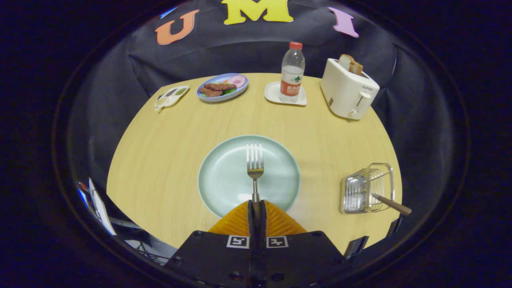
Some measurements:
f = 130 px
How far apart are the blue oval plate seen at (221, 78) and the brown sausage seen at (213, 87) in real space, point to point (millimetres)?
115 millimetres
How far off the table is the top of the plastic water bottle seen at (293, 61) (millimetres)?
196 millimetres
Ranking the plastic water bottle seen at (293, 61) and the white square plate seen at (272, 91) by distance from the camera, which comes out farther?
the white square plate
